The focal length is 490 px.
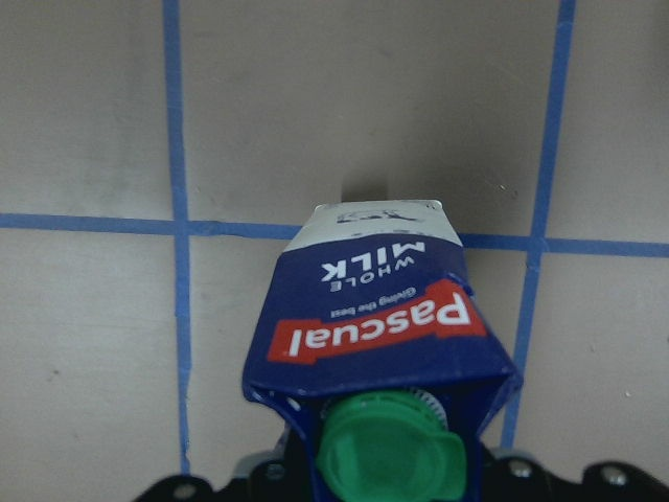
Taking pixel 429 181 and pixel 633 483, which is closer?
pixel 633 483

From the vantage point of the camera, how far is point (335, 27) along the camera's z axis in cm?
29.4

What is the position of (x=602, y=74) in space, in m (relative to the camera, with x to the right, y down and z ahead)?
(0.165, -0.109, 0.300)

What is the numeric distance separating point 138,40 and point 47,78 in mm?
63

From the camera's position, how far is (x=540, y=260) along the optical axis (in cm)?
32.9

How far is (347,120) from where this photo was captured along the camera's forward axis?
0.31 metres

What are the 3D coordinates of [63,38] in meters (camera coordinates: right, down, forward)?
(-0.167, -0.130, 0.295)

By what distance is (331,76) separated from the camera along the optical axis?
301 millimetres

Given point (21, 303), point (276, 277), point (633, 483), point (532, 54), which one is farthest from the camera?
point (21, 303)

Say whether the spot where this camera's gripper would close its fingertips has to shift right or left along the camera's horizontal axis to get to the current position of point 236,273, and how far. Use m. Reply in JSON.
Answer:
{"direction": "left", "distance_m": 0.080}

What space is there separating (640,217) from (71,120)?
0.37 meters

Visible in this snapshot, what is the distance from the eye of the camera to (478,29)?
294mm

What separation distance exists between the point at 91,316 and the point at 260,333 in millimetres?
249

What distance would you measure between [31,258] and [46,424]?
12.7 cm

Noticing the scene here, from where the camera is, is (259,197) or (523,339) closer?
(259,197)

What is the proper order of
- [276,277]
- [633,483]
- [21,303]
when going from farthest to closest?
1. [21,303]
2. [276,277]
3. [633,483]

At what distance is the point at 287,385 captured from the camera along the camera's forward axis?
0.388ft

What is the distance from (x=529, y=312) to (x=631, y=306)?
0.07 m

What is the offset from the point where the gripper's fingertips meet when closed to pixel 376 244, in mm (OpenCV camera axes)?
(4, -60, 25)

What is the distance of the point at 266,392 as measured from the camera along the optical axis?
121mm

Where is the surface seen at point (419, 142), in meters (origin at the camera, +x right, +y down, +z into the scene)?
(0.053, -0.069, 0.310)

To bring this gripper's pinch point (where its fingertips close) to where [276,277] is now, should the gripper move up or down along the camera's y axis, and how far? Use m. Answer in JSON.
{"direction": "up", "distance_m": 0.048}

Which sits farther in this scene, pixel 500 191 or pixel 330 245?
pixel 500 191

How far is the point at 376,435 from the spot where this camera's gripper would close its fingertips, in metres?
0.05

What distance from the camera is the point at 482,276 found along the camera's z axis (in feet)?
1.09

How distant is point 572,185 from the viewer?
1.039ft

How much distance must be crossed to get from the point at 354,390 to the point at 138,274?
0.841 feet
